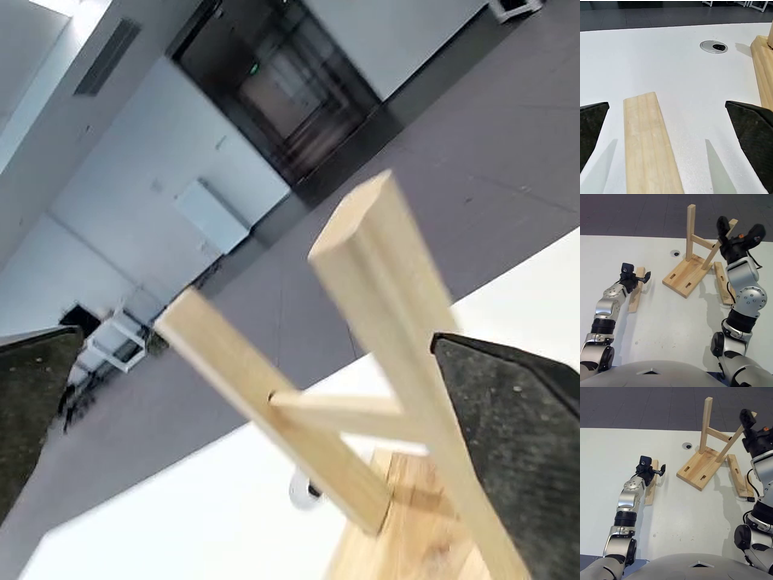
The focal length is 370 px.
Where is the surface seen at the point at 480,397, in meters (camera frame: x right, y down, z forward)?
(0.040, 0.023, 0.081)

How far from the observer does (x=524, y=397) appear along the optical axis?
68 mm

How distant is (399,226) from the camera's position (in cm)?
14.4

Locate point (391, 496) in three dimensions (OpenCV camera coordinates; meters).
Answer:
(0.075, 0.156, 0.274)

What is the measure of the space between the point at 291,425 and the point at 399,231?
0.517 ft

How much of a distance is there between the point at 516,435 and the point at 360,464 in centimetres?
22.2

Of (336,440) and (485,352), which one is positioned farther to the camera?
(336,440)

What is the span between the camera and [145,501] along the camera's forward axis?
1.802ft

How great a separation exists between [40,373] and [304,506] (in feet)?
1.101

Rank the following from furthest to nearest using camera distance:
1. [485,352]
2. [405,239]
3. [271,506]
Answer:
1. [271,506]
2. [405,239]
3. [485,352]

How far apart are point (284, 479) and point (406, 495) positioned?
0.520 ft

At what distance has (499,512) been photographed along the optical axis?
0.238 feet

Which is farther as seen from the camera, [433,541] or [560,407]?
[433,541]

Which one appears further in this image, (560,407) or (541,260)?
(541,260)

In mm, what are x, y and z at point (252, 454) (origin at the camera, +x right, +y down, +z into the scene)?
(-49, 213, 458)

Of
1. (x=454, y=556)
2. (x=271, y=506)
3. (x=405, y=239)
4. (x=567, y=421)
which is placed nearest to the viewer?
(x=567, y=421)

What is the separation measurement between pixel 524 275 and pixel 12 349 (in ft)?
1.359

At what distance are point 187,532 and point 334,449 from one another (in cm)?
30.4

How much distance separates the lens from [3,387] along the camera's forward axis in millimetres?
63

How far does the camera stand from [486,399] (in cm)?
7.8

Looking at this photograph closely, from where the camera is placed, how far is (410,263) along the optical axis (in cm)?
14.1

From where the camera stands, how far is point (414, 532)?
0.798 ft

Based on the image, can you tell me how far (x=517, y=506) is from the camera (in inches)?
2.70
